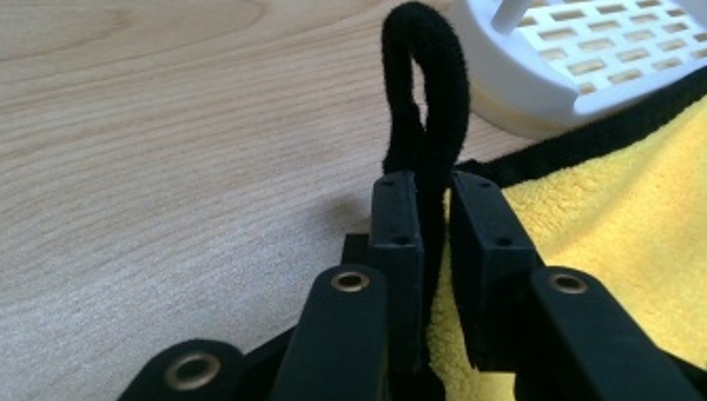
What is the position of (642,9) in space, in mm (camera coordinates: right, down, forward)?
(137, -91, 204)

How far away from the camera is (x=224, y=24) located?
0.486 ft

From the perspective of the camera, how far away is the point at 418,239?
7.7 cm

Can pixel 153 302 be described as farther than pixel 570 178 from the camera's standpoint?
No

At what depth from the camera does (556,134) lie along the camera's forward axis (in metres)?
0.151

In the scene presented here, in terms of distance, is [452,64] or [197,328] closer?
[452,64]

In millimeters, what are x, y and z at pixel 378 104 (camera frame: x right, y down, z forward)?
(8, -31, 146)

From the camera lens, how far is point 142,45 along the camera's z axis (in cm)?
13.5

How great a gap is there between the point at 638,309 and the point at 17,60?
171 millimetres

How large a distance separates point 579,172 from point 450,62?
80mm

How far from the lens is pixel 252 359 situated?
0.215 feet

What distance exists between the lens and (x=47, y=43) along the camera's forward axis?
128mm

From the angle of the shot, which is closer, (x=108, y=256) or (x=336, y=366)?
(x=336, y=366)

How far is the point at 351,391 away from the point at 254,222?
0.228 ft

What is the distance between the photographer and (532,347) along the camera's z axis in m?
0.067

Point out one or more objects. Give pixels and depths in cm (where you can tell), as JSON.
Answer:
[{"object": "black edging", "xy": [423, 81]}, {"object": "rack", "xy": [615, 32], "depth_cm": 18.5}]

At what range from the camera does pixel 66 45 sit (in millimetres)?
129

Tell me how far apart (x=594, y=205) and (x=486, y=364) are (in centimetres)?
7.2
